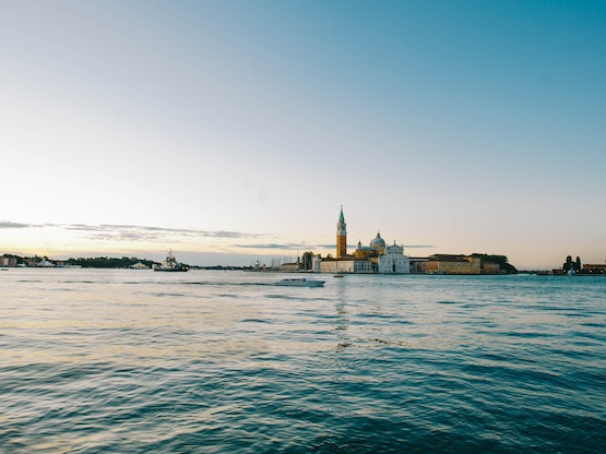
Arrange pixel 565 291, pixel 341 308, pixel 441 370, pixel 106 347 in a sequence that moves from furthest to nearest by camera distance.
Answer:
pixel 565 291 → pixel 341 308 → pixel 106 347 → pixel 441 370

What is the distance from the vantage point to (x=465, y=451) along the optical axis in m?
7.37

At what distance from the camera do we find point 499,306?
1513 inches

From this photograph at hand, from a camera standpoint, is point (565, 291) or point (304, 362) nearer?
point (304, 362)

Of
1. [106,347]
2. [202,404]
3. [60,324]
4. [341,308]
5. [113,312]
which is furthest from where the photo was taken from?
[341,308]

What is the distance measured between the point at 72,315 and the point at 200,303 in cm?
1125

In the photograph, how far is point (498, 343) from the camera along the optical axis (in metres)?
18.5

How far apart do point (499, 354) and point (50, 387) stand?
44.8ft

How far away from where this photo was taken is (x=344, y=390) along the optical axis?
1099cm

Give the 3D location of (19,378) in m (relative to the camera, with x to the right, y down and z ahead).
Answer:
(-7.28, 3.89, 12.06)

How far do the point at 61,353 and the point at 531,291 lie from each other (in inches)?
2453

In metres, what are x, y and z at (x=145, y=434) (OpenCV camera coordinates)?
(-2.67, 3.54, 7.96)

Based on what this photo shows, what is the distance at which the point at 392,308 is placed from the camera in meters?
35.4

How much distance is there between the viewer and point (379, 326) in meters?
23.5

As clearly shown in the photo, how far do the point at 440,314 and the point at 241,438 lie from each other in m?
24.4

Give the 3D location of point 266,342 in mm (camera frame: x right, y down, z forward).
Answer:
(-1393, 4481, 18111)

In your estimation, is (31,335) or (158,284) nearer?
(31,335)

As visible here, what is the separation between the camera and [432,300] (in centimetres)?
4468

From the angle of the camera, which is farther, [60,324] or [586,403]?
[60,324]

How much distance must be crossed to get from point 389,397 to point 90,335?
1429 cm

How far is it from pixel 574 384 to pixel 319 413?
709 cm

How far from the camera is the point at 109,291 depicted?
53.9 meters

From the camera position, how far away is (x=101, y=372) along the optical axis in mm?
12586
